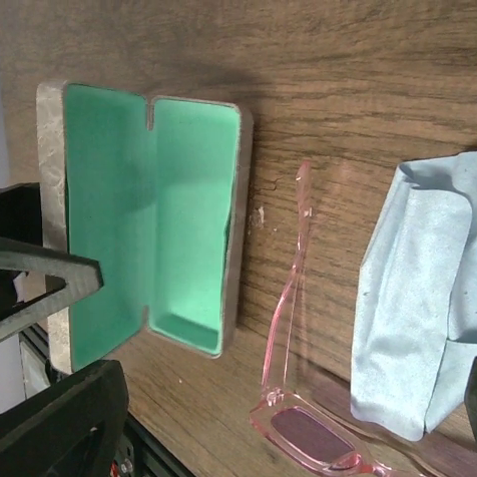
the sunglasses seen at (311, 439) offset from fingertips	right: 0.9 centimeters; down: 11.9 centimeters; forward: 7.6 centimeters
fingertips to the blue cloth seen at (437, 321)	10.8 centimeters
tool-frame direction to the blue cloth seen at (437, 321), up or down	down
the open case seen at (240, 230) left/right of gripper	left
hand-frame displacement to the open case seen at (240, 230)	left: 3.5 centimeters; down: 2.9 centimeters; forward: 15.7 centimeters
